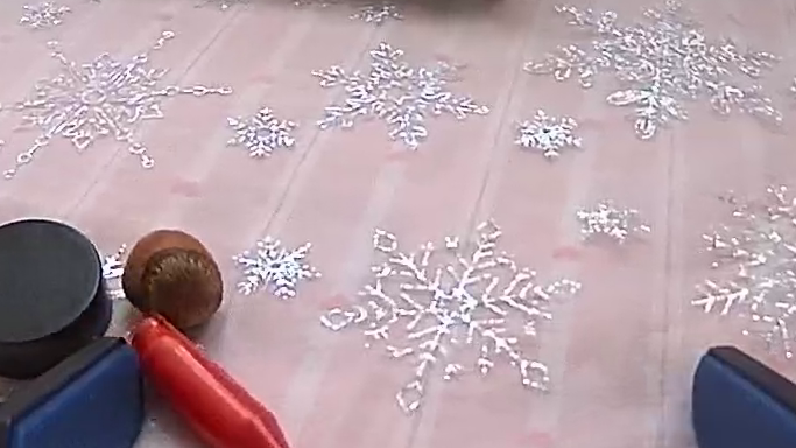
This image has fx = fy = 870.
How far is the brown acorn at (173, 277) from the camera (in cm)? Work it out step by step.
Actual span ≈ 2.0 cm
Endpoints: (129, 255), (221, 302)
Apparent span = √((221 − 129)² + (302 − 255)²) = 103 px
Depth = focal length × actual span ÷ apparent span = 870 × 2.0 ÷ 103 = 16.9 cm
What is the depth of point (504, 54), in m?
0.25
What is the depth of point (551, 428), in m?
0.15
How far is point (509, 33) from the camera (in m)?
0.26
